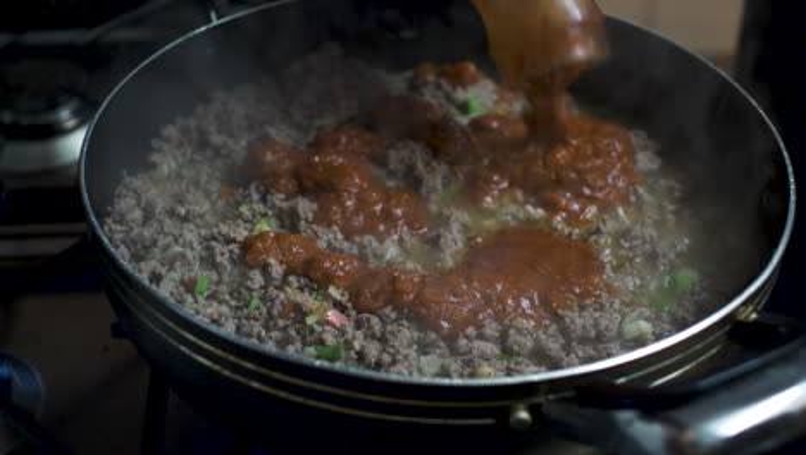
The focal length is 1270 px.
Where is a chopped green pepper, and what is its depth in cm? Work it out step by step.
Pixel: (674, 288)
Endpoints: (653, 307), (696, 271)
Apparent size = √((696 − 653)² + (307 − 271)²) = 56 px
True size ≈ 2.2 cm
Depth = focal length × true size / apparent size = 1270 × 2.2 / 56 = 49.9 cm
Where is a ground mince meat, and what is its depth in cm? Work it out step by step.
Pixel: (414, 223)
Endpoints: (119, 186), (708, 274)
Apparent size = √((708 − 119)² + (274 − 186)²) = 596 px
True size ≈ 23.7 cm
Depth = focal length × true size / apparent size = 1270 × 23.7 / 596 = 50.5 cm
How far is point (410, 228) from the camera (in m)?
0.506
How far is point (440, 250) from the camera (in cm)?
49.5
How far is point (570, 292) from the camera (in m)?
0.472
